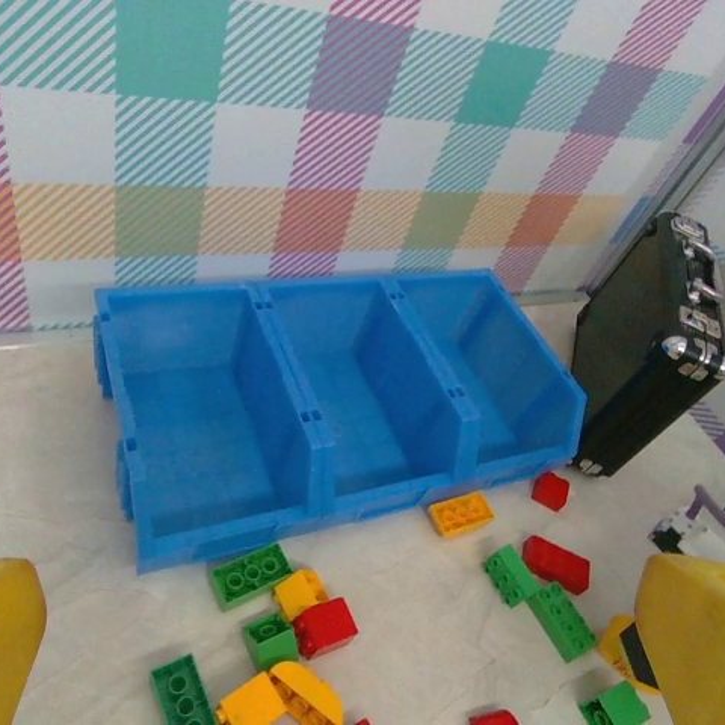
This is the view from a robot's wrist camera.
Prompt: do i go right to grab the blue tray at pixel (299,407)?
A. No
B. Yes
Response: A

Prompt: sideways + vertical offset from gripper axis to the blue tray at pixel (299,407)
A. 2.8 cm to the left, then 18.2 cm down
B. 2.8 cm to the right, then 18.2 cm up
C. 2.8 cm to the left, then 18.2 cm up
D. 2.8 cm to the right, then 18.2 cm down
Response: A

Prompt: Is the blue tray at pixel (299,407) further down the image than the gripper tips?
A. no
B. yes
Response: A

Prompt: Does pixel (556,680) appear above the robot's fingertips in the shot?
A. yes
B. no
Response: B

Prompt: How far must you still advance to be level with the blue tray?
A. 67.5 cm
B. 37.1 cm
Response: B

